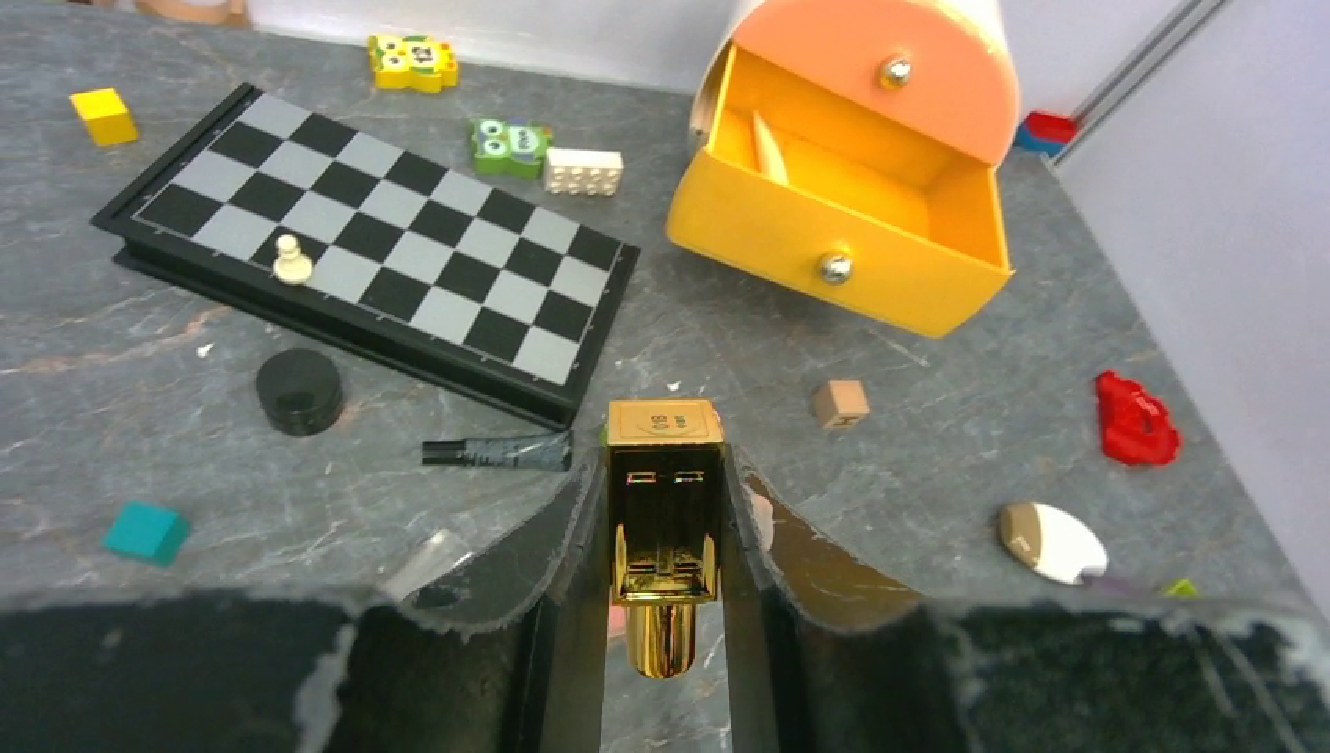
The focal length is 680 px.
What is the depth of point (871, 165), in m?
0.577
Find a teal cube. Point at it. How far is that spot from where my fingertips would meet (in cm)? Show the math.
Where the fingertips would meet: at (666, 463), depth: about 14.9 cm
Teal cube: at (149, 532), depth: about 34.7 cm
Ahead = object depth - fingertip depth = 34.7 - 14.9 = 19.8 cm
Right of the fingertips: about -27.0 cm
Down from the fingertips: about 6.1 cm
Distance = sqrt(ahead^2 + right^2 + down^2) = sqrt(19.8^2 + (-27.0)^2 + 6.1^2) = 34.0 cm
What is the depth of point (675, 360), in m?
0.538
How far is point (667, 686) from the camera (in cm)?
41.4
